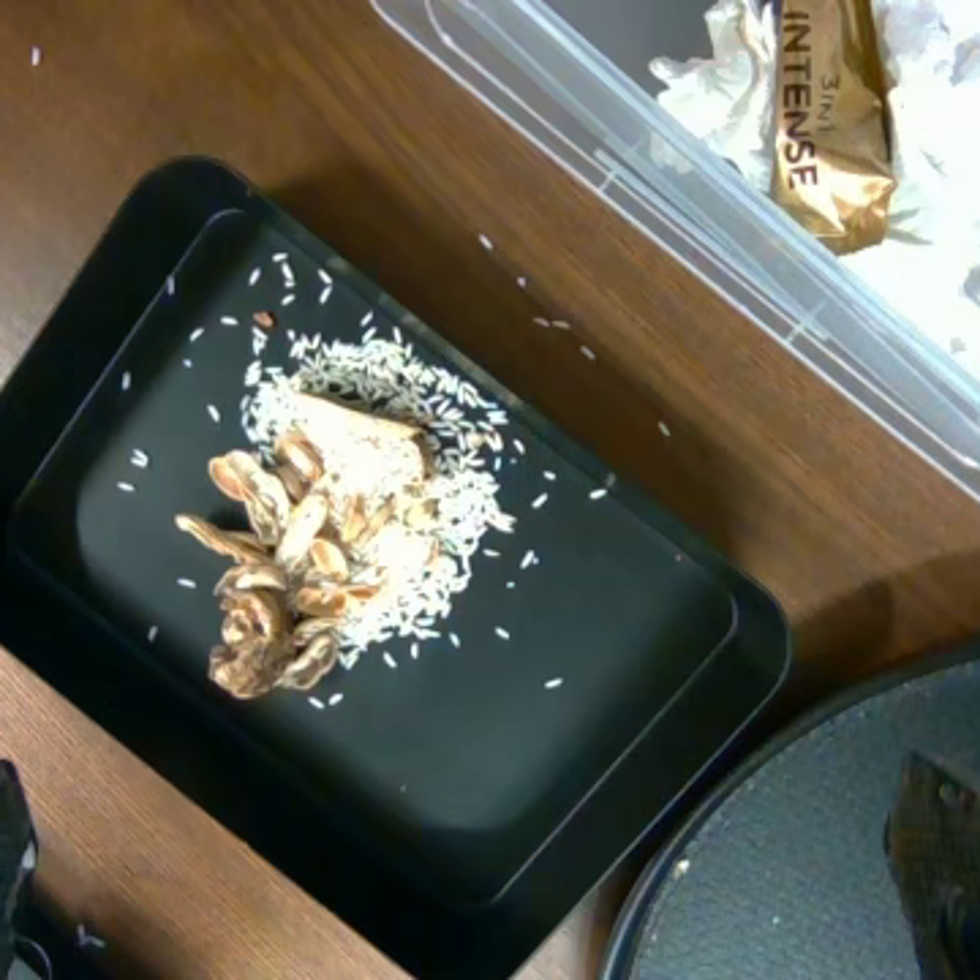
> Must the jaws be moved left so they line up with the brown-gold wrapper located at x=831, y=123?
No.
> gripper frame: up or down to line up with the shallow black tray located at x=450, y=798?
Down.
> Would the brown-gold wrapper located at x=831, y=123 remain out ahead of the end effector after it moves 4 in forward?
Yes.
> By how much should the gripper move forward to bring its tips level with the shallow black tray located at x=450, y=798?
Approx. 7.4 in.
